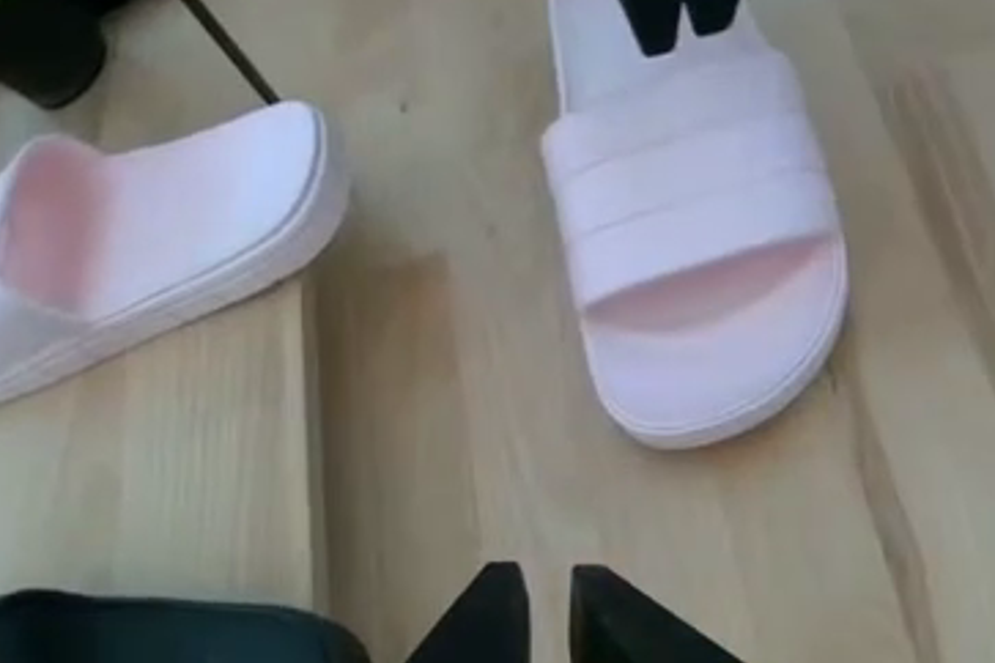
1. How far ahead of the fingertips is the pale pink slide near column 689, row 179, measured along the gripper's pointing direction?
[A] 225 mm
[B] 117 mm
[A] 225 mm
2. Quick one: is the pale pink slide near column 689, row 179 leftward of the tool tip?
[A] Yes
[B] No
[B] No
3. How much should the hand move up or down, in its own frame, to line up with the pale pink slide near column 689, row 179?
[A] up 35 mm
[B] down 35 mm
[A] up 35 mm
